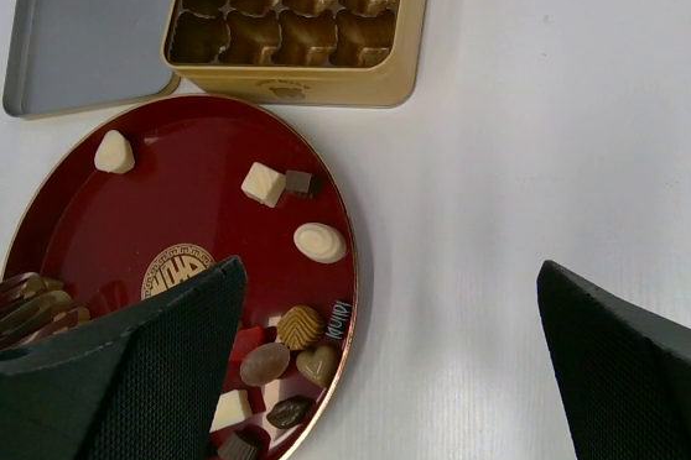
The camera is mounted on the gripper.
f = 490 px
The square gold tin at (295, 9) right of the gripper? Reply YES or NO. NO
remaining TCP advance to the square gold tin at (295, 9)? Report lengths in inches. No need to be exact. 11 in
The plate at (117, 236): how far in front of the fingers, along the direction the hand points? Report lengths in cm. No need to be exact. 15 cm
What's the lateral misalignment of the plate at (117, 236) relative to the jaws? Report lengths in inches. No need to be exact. 9 in to the left
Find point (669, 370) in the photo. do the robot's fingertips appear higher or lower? higher
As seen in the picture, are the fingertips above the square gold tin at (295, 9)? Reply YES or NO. NO
